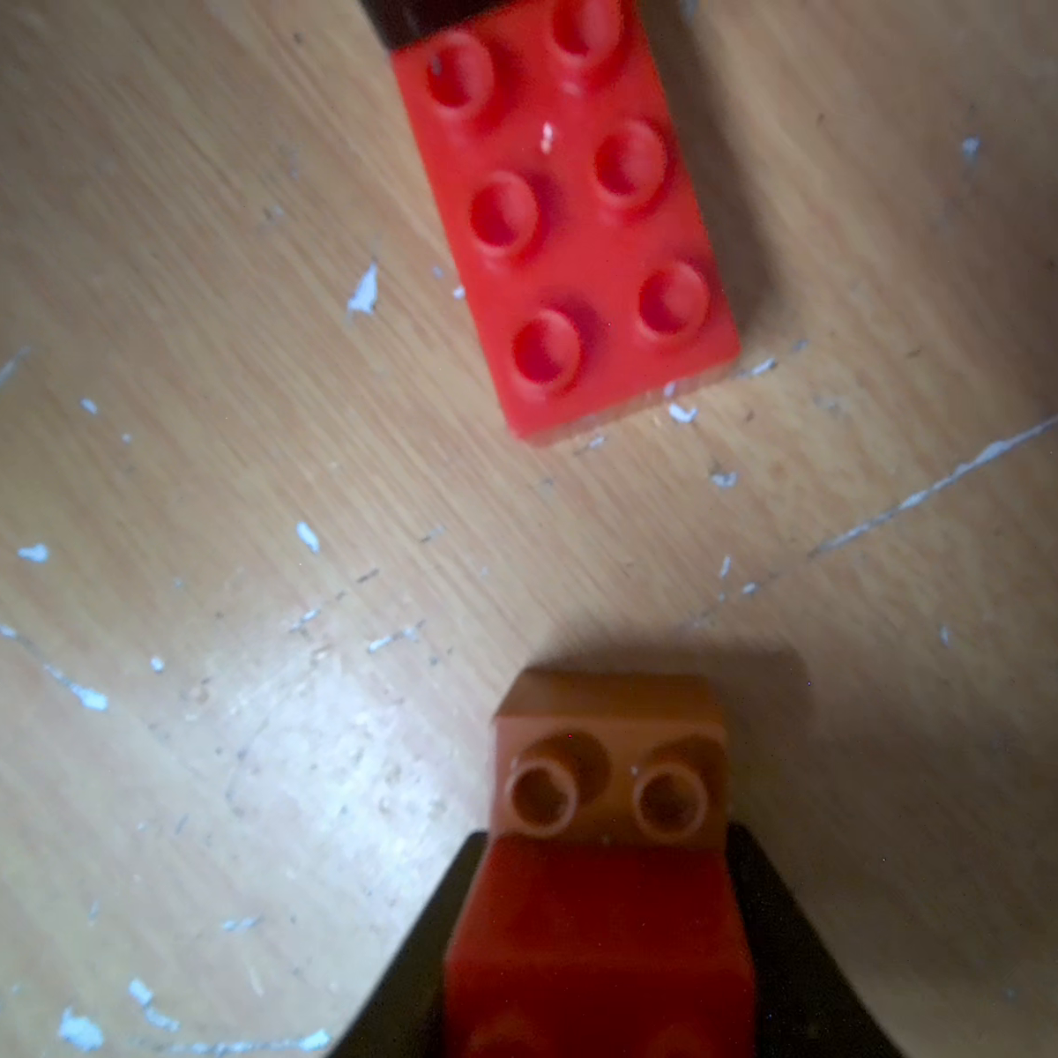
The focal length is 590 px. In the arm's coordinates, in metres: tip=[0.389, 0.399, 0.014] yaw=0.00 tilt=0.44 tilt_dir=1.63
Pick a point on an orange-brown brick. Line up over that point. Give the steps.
Orange-brown brick: at (604, 733)
Where the gripper would land: (592, 862)
Offset right in the image ≈ 0.002 m
Offset up in the image ≈ 0.025 m
Image right, in the arm's axes = (cos(yaw), sin(yaw)) = (cos(0.00), sin(0.00)) = (1.000, 0.000)
Image up, in the arm's axes = (-sin(yaw), cos(yaw)) = (0.000, 1.000)
Move = offset right * image right + offset up * image up = 0.002 * (1.000, 0.000) + 0.025 * (0.000, 1.000) = (0.002, 0.025) m
Target = tip + move = (0.389, 0.399) + (0.002, 0.025) = (0.391, 0.424) m
Distance to move = sqrt(0.002^2 + 0.025^2) = 0.025 m
Already lined up (within 0.02 m)? 0.025 >= 0.02, so no
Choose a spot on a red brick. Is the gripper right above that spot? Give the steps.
Red brick: at (600, 935)
Where the gripper would land: (592, 862)
Offset right in the image ≈ 0.002 m
Offset up in the image ≈ 0.009 m (as if seen from straight overhead; perspective puts the point's pixel below the landing spot)
Image right, in the arm's axes = (cos(yaw), sin(yaw)) = (cos(0.00), sin(0.00)) = (1.000, 0.000)
Image up, in the arm's axes = (-sin(yaw), cos(yaw)) = (0.000, 1.000)
Move = offset right * image right + offset up * image up = 0.002 * (1.000, 0.000) + 0.009 * (0.000, 1.000) = (0.002, 0.009) m
Target = tip + move = (0.389, 0.399) + (0.002, 0.009) = (0.391, 0.408) m
Distance to move = sqrt(0.002^2 + 0.009^2) = 0.009 m
Lined up (within 0.02 m)? 0.009 < 0.02, so yes
